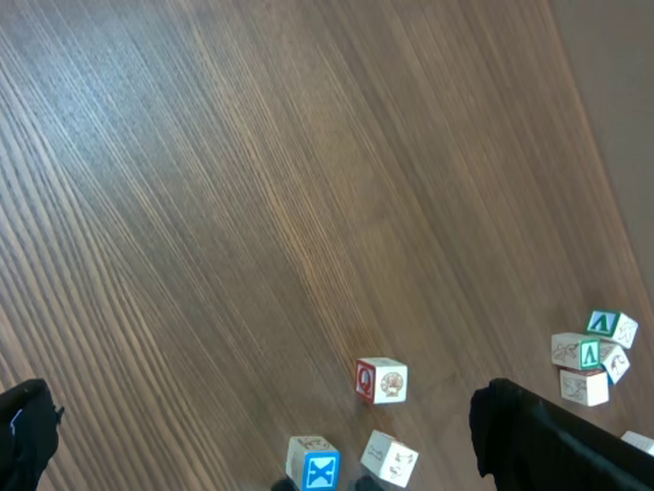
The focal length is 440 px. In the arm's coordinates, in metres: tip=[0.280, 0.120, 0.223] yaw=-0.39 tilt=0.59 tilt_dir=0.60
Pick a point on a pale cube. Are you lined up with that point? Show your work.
Pale cube: at (388, 457)
Spot straight below the gripper: (154, 299)
Offset right in the picture: about 0.181 m
Offset up in the picture: about -0.128 m
Picture right, in the arm's axes = (cos(yaw), sin(yaw)) = (cos(-0.39), sin(-0.39)) = (0.925, -0.380)
Picture up, in the arm's axes = (-sin(yaw), cos(yaw)) = (0.380, 0.925)
Move = offset right * picture right + offset up * picture up = 0.181 * (0.925, -0.380) + (-0.128) * (0.380, 0.925) = (0.119, -0.187) m
Goal = tip + move = (0.280, 0.120) + (0.119, -0.187) = (0.399, -0.067) m
Length of the move = sqrt(0.119^2 + (-0.187)^2) = 0.222 m
Lined up (within 0.02 m)? 0.222 >= 0.02, so no
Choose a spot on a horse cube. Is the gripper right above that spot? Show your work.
Horse cube: at (314, 463)
Spot straight below the gripper: (154, 299)
Offset right in the picture: about 0.114 m
Offset up in the picture: about -0.121 m
Picture right, in the arm's axes = (cos(yaw), sin(yaw)) = (cos(-0.39), sin(-0.39)) = (0.925, -0.380)
Picture up, in the arm's axes = (-sin(yaw), cos(yaw)) = (0.380, 0.925)
Move = offset right * picture right + offset up * picture up = 0.114 * (0.925, -0.380) + (-0.121) * (0.380, 0.925) = (0.059, -0.155) m
Goal = tip + move = (0.280, 0.120) + (0.059, -0.155) = (0.339, -0.035) m
Length of the move = sqrt(0.059^2 + (-0.155)^2) = 0.166 m
Lined up (within 0.02 m)? 0.166 >= 0.02, so no
